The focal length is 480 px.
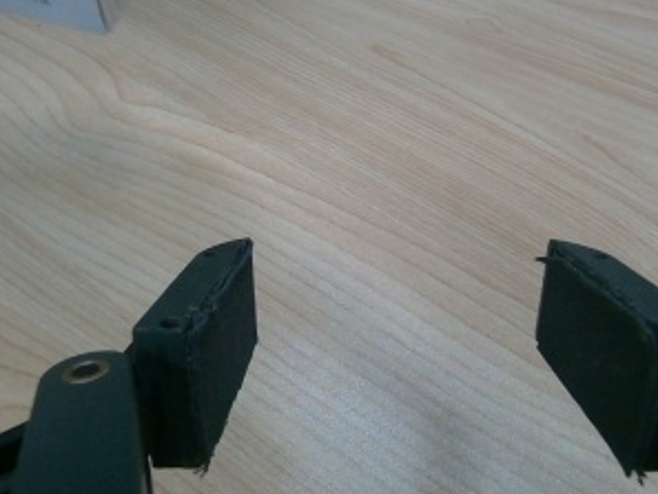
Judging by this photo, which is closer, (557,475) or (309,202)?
(557,475)

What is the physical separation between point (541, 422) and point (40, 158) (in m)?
0.219

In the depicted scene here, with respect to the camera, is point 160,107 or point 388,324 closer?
point 388,324

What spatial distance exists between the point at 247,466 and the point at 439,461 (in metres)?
0.056

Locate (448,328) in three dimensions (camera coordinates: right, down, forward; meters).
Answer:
(0.041, 0.028, 0.163)

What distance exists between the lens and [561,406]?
0.148m

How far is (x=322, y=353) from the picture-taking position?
15.9 centimetres

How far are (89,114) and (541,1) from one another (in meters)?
0.259

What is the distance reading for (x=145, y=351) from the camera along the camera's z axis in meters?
0.069

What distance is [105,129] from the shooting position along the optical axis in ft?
0.717

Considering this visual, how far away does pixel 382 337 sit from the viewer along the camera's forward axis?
0.162 m

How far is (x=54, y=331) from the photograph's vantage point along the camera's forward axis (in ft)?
0.541

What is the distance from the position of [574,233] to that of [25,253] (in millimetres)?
209

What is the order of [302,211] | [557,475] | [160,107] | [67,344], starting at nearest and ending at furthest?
[557,475], [67,344], [302,211], [160,107]

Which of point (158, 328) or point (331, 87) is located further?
point (331, 87)

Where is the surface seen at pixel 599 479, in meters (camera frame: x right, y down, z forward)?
(0.079, 0.068, 0.136)

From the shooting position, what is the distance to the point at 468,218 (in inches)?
7.46

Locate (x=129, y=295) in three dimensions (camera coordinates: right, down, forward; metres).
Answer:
(-0.070, 0.017, 0.172)

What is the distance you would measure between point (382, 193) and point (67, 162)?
13.3 cm

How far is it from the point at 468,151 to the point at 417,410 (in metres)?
0.117

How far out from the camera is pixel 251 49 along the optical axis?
251 millimetres

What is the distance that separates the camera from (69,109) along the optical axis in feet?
0.742

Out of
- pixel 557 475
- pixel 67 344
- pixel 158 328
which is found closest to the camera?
pixel 158 328
